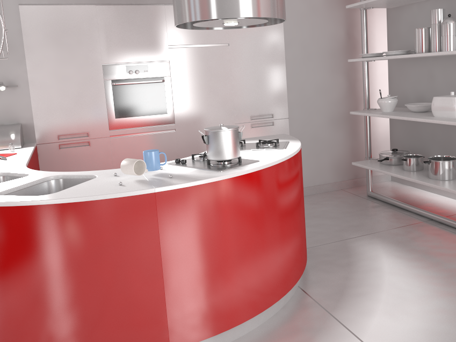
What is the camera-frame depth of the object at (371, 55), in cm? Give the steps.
Opposite edges: (360, 56), (383, 55)
Actual size across the line of sight: about 21.5 cm
Apparent size = sqrt((383 - 360)^2 + (56 - 55)^2) = 23 px
Focal length: about 480 px
Depth = focal length * actual size / apparent size = 480 * 21.5 / 23 = 448.7 cm
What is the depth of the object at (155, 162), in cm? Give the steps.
Opposite edges: (143, 160), (166, 160)
Actual size across the line of sight: about 12.1 cm
Apparent size = 166 - 143 = 23 px
Depth = focal length * actual size / apparent size = 480 * 12.1 / 23 = 252.5 cm
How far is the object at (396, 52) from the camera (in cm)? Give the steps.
Opposite edges: (382, 53), (414, 51)
Actual size across the line of sight: about 27.4 cm
Apparent size = sqrt((414 - 382)^2 + (53 - 51)^2) = 32 px
Depth = focal length * actual size / apparent size = 480 * 27.4 / 32 = 411.0 cm
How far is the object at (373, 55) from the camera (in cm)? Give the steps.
Opposite edges: (360, 56), (383, 54)
Actual size across the line of sight: about 21.5 cm
Apparent size = sqrt((383 - 360)^2 + (56 - 54)^2) = 23 px
Depth = focal length * actual size / apparent size = 480 * 21.5 / 23 = 448.7 cm
